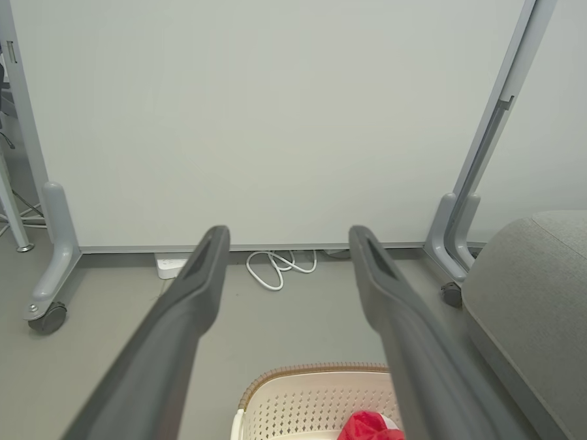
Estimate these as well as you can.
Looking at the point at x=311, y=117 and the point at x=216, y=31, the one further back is the point at x=311, y=117.
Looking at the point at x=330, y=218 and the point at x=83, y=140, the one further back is the point at x=330, y=218.
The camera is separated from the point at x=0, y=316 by 65.3 centimetres.
